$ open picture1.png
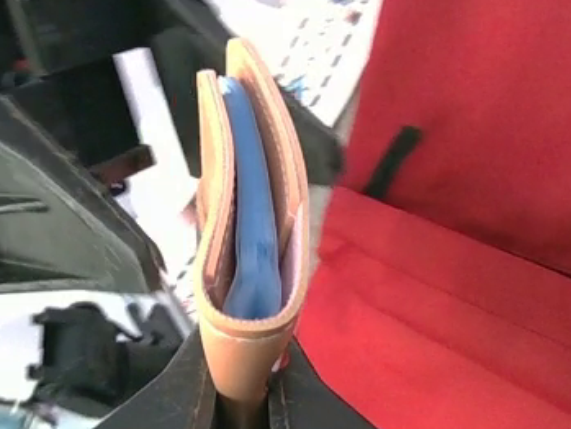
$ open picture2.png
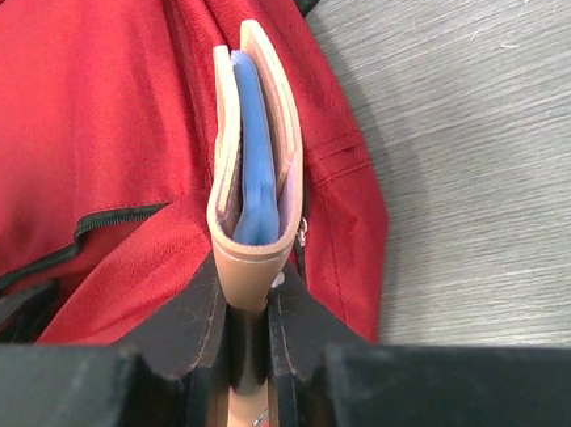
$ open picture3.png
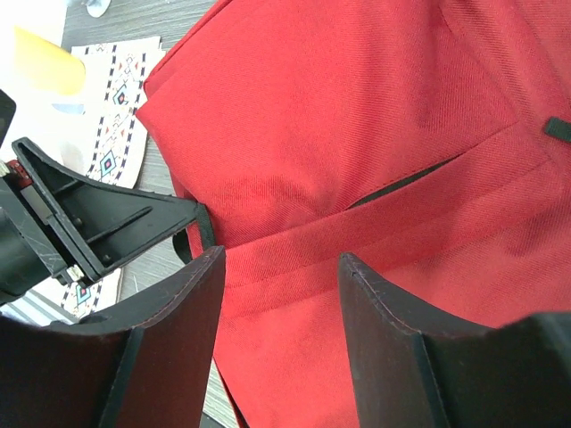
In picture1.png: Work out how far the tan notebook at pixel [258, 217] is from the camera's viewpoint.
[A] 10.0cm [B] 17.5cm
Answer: [A]
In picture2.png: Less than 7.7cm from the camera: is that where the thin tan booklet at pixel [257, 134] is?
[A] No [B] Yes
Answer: [A]
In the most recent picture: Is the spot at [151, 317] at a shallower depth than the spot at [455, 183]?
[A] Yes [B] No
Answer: [A]
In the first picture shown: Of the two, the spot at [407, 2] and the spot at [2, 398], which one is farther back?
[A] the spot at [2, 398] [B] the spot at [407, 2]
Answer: [A]
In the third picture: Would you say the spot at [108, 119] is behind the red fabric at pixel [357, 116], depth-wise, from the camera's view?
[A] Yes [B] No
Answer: [A]
